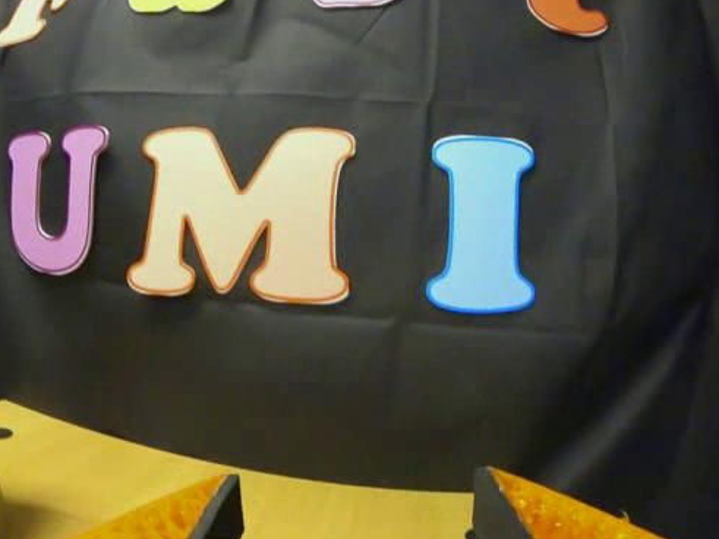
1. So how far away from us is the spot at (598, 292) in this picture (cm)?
66.0
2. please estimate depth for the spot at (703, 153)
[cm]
66.4
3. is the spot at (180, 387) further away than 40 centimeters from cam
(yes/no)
Yes
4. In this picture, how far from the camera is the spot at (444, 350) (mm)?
687
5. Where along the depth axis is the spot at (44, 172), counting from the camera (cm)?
74.7
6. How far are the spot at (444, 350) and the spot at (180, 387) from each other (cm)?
44.0
